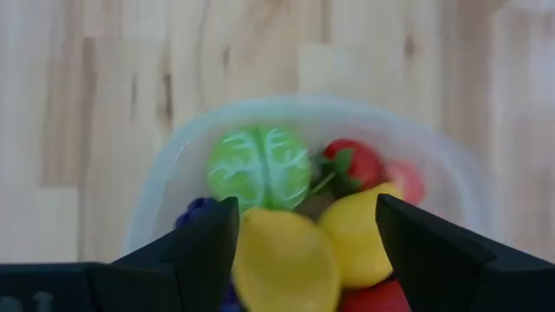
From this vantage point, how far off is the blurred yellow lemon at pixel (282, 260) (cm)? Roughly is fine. 12
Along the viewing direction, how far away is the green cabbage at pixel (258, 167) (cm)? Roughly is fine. 13
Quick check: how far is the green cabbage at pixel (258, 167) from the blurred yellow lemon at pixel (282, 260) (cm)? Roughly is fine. 4
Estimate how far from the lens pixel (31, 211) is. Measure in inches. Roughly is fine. 6
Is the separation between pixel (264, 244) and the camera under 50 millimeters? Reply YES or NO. NO
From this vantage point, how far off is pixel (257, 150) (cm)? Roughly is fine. 13
